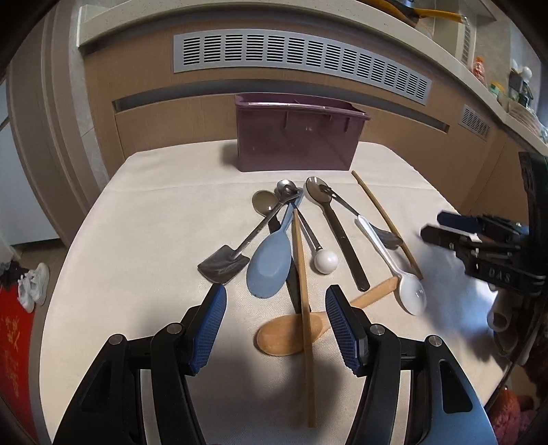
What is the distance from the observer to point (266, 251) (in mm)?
176

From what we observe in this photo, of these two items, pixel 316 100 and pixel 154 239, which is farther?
pixel 316 100

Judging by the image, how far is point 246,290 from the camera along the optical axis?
0.543 ft

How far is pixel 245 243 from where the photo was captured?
19.9cm

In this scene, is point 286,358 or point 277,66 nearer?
point 286,358

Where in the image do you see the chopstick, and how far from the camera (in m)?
[303,270], 0.173 m

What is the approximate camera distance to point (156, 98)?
11.66 inches

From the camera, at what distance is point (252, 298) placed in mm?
161

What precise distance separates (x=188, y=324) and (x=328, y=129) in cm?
27.8

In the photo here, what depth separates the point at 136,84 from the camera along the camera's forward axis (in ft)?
0.832

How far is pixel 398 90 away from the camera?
0.342 m

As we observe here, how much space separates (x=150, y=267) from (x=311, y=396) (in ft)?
0.555

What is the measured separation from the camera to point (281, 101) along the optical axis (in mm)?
285

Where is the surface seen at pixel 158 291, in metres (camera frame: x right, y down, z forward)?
(-0.097, 0.050, 0.152)

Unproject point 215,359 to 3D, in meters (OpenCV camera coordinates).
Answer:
(-0.041, 0.089, 0.122)

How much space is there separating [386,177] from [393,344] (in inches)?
13.14

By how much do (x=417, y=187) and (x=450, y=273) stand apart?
0.629 feet
